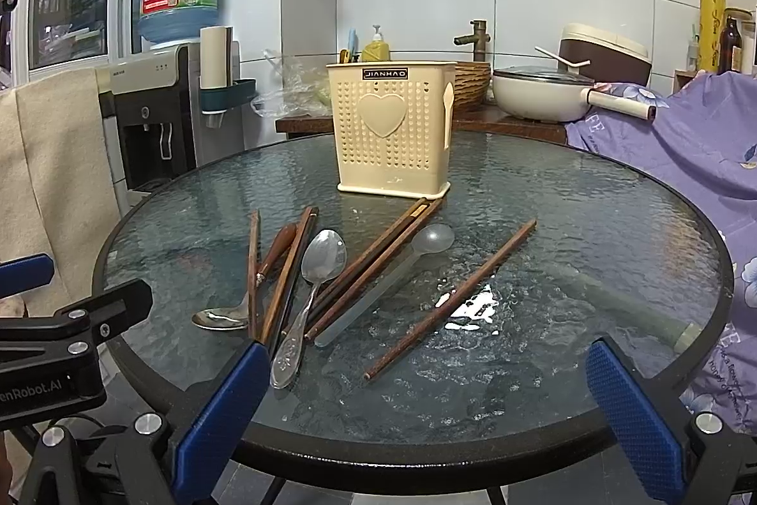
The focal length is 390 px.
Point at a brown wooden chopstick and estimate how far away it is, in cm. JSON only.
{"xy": [356, 268], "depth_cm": 30.3}
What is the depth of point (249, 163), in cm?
61.5
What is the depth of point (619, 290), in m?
0.283
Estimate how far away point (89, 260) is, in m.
0.859
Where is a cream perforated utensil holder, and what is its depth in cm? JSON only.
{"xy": [392, 110], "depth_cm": 41.8}
